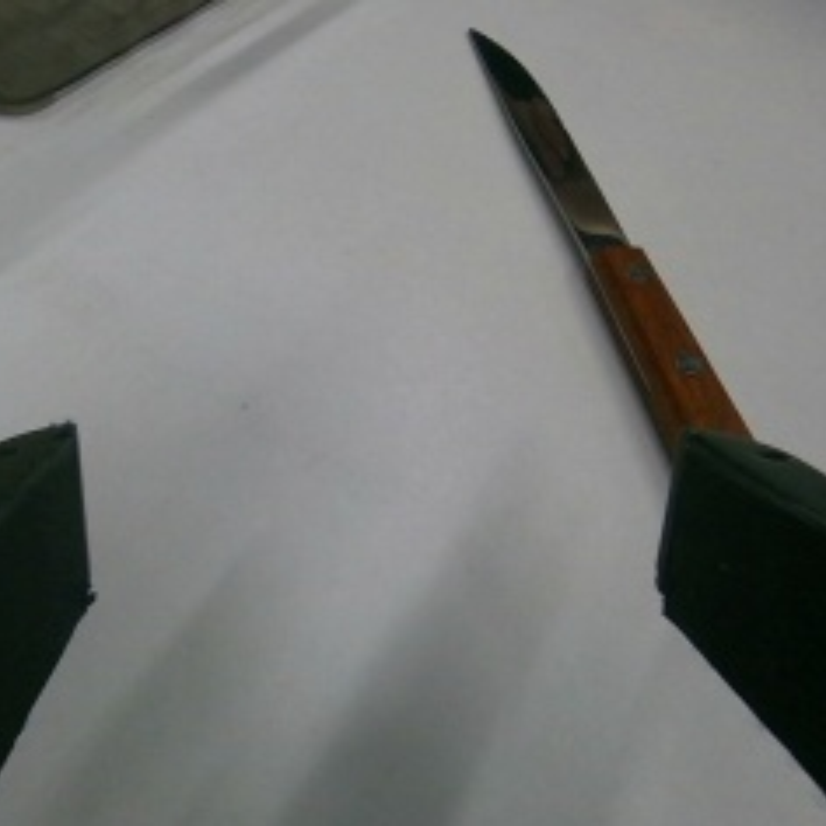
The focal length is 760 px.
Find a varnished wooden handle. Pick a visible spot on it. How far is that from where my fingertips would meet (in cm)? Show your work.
Where the fingertips would meet: pixel (377, 462), depth ≈ 11.2 cm
Varnished wooden handle: pixel (677, 376), depth ≈ 15.5 cm
Ahead = object depth − fingertip depth = 15.5 − 11.2 = 4.3 cm
Right of the fingertips ≈ 6.6 cm
Down from the fingertips ≈ -1.5 cm
Total distance = √(ahead² + right² + down²) = √(4.3² + 6.6² + (-1.5)²) = 8.0 cm
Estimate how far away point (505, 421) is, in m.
0.155
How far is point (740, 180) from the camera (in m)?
0.213
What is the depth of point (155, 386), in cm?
15.0
